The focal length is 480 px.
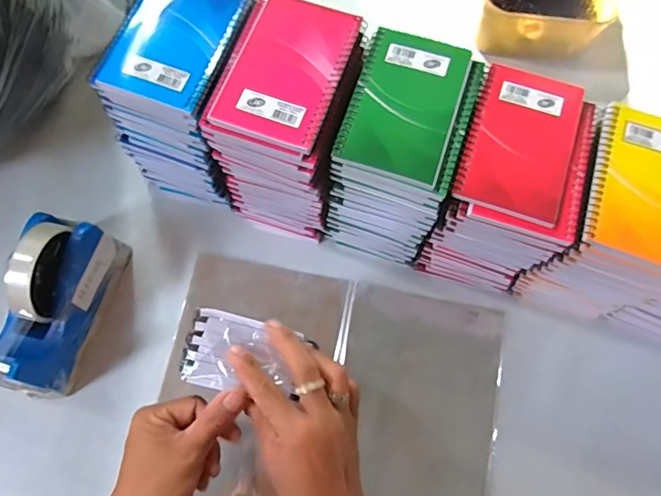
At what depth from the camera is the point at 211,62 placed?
39.9cm

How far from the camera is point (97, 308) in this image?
46.6 cm

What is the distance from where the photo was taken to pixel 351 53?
40.0cm

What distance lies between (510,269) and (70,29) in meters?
0.51

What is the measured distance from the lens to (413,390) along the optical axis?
18.96 inches

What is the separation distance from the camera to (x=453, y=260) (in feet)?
1.57

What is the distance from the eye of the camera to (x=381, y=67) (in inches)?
16.05

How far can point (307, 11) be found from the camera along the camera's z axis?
0.41 m

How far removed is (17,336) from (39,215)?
11.1cm

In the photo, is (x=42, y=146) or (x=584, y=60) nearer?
(x=42, y=146)

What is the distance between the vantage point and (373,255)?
0.52 metres

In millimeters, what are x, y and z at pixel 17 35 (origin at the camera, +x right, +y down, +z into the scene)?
(-280, -189, 441)

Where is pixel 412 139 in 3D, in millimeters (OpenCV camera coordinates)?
(63, -83, 384)

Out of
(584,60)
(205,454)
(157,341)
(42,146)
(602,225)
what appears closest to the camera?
(205,454)

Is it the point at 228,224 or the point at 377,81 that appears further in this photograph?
the point at 228,224

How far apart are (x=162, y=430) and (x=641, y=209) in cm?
39.3

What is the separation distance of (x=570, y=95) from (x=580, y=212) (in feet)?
0.34

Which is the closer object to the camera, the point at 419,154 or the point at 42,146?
the point at 419,154

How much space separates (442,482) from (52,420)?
0.38 m

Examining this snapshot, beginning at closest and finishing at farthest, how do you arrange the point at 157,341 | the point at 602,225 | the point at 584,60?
the point at 602,225 → the point at 157,341 → the point at 584,60

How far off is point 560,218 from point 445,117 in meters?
0.12

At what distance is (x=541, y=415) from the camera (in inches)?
18.50

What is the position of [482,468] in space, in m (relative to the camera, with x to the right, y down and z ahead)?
(0.144, 0.210, 0.447)
